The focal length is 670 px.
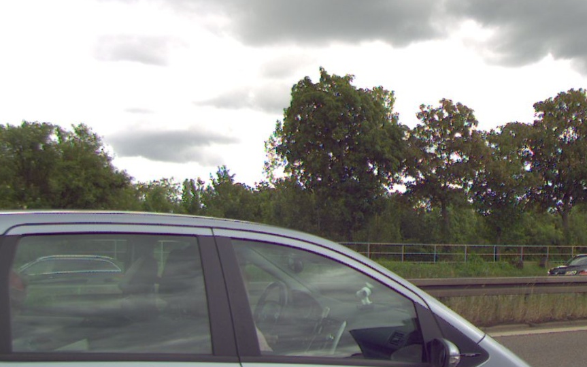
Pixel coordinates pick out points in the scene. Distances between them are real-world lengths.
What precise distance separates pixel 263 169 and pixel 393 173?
845 cm

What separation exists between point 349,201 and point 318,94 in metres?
5.89

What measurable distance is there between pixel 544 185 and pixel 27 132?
33.3 metres

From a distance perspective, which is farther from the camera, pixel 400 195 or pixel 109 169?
pixel 400 195

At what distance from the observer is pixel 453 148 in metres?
41.4

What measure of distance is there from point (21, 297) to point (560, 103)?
151 ft

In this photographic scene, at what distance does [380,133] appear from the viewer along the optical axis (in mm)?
37405

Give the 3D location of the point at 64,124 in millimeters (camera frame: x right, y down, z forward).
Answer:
(-8466, -2073, 25990)

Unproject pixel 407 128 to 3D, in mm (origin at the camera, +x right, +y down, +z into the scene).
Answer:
(6991, -3215, 40880)

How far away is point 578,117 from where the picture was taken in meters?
42.5

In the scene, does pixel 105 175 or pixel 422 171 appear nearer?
pixel 105 175

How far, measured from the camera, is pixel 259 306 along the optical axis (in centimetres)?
255

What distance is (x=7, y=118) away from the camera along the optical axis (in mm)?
24318

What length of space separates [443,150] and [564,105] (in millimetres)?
9687

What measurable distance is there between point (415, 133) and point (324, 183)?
8824mm

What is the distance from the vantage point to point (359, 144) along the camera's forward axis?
36.3 metres

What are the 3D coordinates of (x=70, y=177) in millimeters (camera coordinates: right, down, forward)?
(-7563, -154, 23714)

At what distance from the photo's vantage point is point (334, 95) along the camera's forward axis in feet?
119

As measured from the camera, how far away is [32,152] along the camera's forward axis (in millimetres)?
24029

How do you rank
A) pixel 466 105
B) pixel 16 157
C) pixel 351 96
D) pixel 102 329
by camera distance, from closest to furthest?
pixel 102 329 < pixel 16 157 < pixel 351 96 < pixel 466 105

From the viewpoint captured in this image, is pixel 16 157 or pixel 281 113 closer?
pixel 16 157

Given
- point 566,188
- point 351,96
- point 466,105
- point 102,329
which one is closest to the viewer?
point 102,329

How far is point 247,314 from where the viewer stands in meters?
2.60
